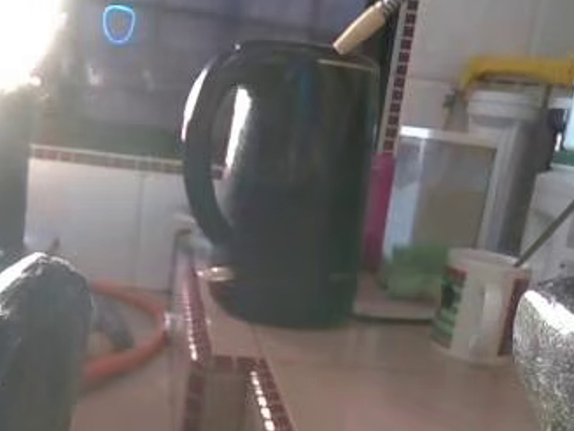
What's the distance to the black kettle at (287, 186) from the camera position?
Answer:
0.637 m
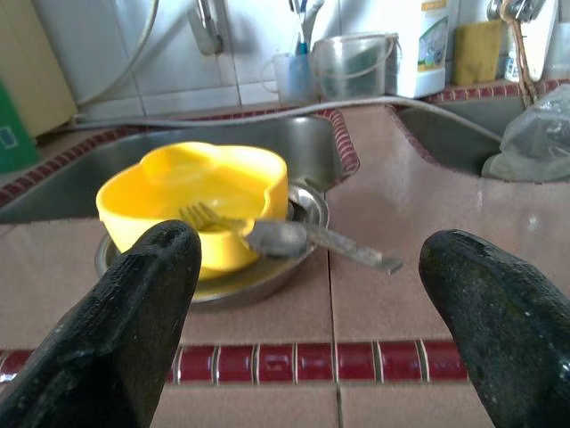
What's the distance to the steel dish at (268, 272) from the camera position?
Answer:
0.190 m
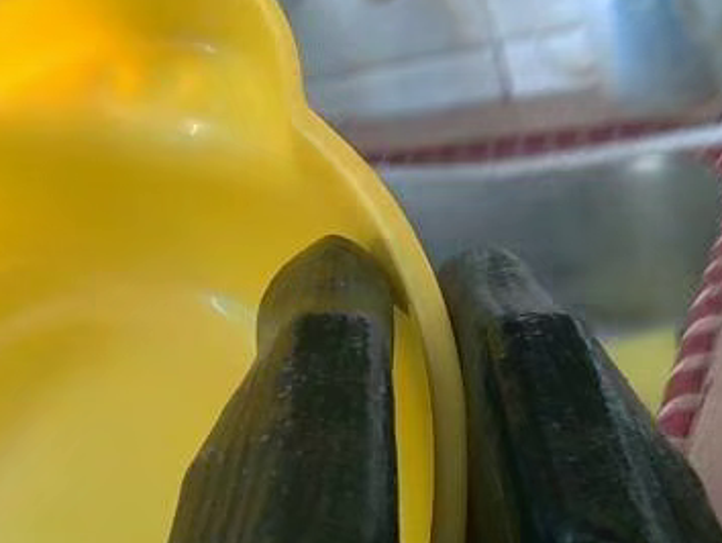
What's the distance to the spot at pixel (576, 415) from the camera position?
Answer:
0.066 m
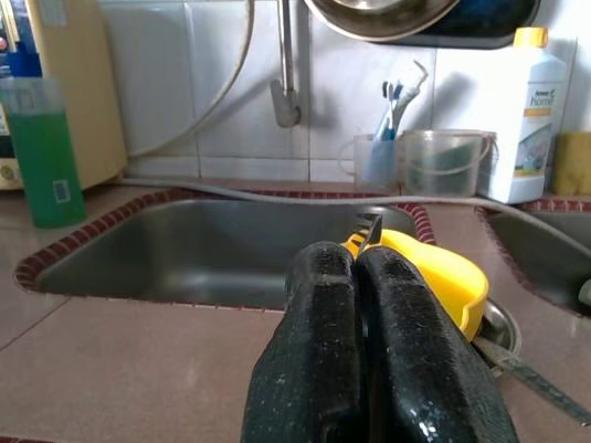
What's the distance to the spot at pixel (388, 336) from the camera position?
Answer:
0.066 m
